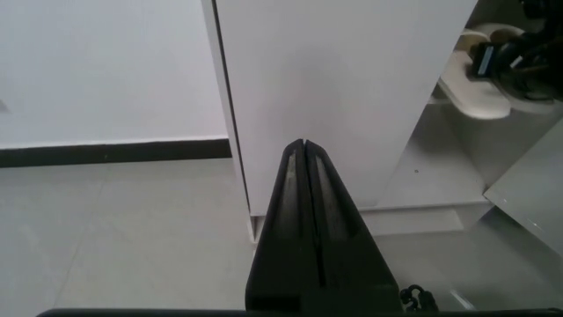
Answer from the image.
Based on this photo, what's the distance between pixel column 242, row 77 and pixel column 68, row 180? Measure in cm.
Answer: About 61.7 centimeters
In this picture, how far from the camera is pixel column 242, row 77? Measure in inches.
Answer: About 10.8 inches
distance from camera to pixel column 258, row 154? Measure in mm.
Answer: About 359 millimeters
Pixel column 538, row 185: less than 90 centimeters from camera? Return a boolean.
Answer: True
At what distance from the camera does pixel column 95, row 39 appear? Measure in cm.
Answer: About 48.4 centimeters
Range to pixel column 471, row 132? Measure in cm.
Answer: About 53.8 centimeters
